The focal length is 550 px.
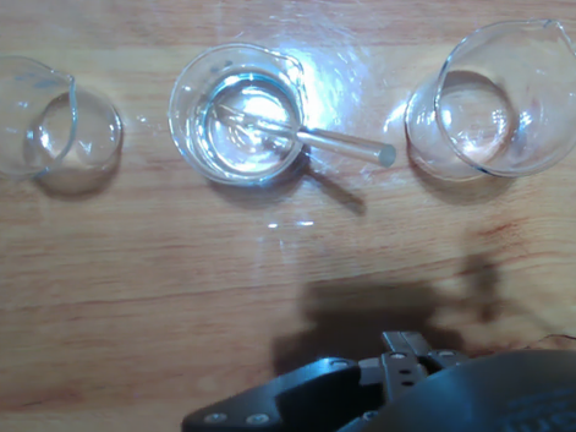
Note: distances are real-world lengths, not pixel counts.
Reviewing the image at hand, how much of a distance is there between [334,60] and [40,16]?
0.219 m

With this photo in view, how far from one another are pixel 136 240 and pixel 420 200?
8.60 inches

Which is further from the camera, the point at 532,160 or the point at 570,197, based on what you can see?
the point at 570,197

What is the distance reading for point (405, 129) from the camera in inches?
16.32

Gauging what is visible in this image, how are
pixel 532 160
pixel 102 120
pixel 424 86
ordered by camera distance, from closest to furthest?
1. pixel 532 160
2. pixel 424 86
3. pixel 102 120

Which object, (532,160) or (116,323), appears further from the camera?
(116,323)

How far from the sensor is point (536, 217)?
41.5cm

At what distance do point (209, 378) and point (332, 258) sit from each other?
133 mm

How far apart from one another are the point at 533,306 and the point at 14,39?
43.9cm

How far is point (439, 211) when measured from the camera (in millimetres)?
417

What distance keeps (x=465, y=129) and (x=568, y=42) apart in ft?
0.380

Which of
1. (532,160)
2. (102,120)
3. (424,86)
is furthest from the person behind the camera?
(102,120)

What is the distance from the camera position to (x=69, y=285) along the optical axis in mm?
430

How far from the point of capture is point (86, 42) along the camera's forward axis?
1.372 ft

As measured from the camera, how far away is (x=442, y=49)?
1.344ft

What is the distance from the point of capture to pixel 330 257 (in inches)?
16.62

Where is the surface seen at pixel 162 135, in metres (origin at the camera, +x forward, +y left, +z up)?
(0.421, 0.095, 0.061)

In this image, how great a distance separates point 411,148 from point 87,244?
0.842ft

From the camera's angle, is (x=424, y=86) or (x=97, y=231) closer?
(x=424, y=86)

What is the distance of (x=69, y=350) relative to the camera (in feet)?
1.422

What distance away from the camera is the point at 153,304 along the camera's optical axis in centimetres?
42.9

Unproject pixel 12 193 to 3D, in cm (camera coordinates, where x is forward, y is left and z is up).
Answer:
(42.7, 20.7, 1.7)

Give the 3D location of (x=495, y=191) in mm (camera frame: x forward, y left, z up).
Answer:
(415, -158, 19)
